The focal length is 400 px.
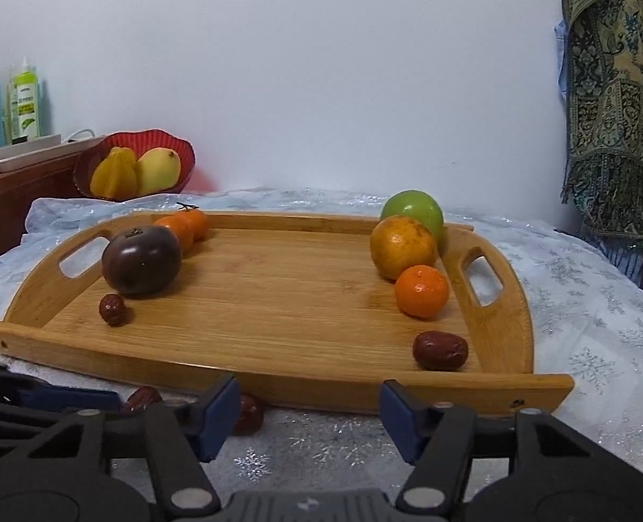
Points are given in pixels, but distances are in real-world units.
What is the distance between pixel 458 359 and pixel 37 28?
3.546 ft

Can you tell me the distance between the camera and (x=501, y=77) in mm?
624

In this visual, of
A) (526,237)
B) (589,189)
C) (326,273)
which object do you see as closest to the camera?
(326,273)

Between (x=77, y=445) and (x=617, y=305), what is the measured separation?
0.41m

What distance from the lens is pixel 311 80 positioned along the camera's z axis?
2.209ft

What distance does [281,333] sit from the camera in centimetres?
24.1

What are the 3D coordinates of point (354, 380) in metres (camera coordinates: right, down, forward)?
(0.015, 0.054, 0.176)

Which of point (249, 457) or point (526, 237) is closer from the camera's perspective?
point (249, 457)

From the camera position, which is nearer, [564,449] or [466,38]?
[564,449]

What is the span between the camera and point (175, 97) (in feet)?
2.31

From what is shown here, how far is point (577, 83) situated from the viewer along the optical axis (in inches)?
22.33

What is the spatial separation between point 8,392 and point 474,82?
2.502 feet

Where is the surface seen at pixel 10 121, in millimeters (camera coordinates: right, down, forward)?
(-625, -299, 590)

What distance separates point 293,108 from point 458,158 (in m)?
0.32

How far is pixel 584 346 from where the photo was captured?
0.24 metres

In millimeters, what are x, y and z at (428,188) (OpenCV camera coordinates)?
(200, -136, 720)

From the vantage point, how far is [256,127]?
715 mm

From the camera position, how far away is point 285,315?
26.0 centimetres

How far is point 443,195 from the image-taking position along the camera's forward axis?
28.36 inches

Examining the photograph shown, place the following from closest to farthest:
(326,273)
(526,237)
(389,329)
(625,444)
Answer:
1. (625,444)
2. (389,329)
3. (326,273)
4. (526,237)

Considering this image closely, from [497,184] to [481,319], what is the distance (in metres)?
0.55

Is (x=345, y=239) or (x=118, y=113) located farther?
(x=118, y=113)

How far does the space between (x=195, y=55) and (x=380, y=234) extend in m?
0.61
